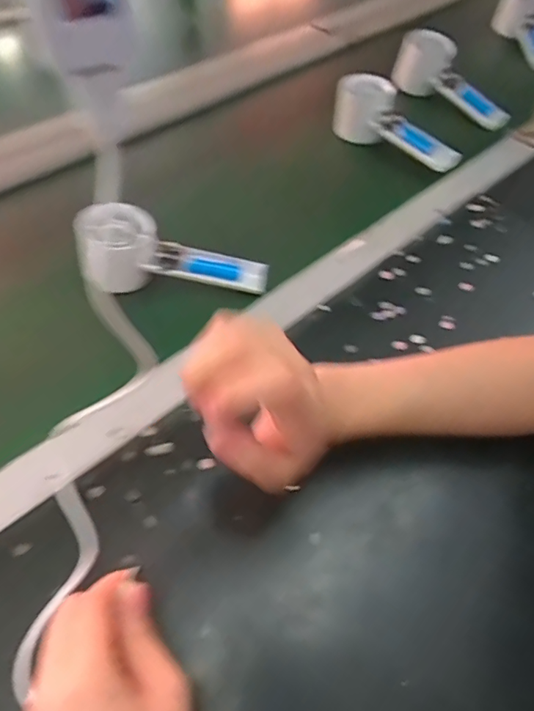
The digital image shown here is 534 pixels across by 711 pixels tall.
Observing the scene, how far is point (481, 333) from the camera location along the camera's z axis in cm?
43.9

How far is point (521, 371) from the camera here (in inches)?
13.36

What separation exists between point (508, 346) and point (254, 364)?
0.680 feet

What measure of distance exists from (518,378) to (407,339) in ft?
0.350

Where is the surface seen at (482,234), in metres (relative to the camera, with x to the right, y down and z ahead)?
(0.215, -0.121, 0.508)

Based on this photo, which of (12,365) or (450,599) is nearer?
(450,599)

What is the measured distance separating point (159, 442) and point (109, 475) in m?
0.040

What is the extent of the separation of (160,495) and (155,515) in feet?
0.044

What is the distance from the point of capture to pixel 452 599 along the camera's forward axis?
324 millimetres

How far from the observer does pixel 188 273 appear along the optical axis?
1.449ft

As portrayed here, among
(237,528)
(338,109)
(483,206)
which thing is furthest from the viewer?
(338,109)

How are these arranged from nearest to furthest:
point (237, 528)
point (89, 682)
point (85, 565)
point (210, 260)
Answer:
point (89, 682) < point (85, 565) < point (237, 528) < point (210, 260)

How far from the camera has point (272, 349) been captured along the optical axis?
0.237 metres

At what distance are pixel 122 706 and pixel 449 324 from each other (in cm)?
35.8

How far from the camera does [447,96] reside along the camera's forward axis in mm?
649

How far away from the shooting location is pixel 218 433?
0.773 feet

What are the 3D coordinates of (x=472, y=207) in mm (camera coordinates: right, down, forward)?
(215, -154, 532)

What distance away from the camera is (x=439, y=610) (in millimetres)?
323

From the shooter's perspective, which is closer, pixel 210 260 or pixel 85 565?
pixel 85 565

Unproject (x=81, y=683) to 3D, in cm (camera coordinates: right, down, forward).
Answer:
(-8.4, 14.9, 23.2)

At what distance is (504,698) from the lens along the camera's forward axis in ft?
0.988

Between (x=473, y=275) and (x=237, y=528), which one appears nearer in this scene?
(x=237, y=528)
